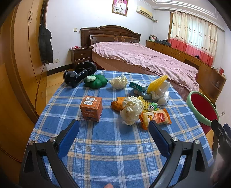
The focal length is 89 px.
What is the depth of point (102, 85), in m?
0.353
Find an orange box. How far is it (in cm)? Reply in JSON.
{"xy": [91, 108], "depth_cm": 19.5}
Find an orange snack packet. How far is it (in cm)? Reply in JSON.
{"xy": [156, 118], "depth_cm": 20.9}
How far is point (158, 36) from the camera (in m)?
2.764
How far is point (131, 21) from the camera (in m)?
2.086
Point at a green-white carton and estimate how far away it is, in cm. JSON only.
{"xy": [137, 86], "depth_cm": 29.3}
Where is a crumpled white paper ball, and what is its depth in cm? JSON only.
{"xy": [132, 109], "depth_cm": 18.9}
